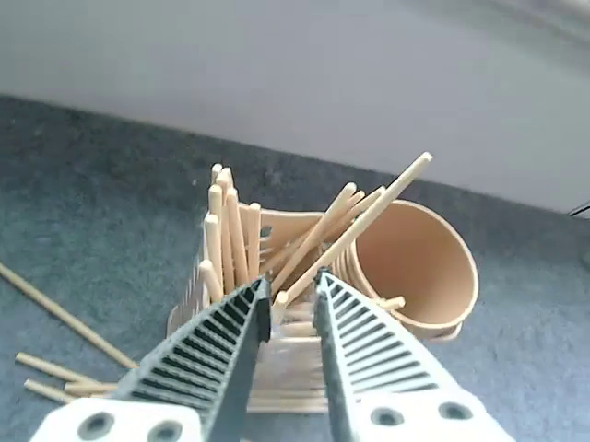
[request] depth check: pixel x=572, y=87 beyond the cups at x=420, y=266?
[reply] yes
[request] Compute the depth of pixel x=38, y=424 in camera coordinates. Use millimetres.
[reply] 265 millimetres or so.
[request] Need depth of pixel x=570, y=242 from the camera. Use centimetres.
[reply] The depth is 56.4 centimetres.
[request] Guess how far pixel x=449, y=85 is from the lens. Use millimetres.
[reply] Close to 415 millimetres.
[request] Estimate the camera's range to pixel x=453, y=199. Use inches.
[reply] I'd estimate 20.8 inches.
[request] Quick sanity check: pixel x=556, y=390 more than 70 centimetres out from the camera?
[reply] no
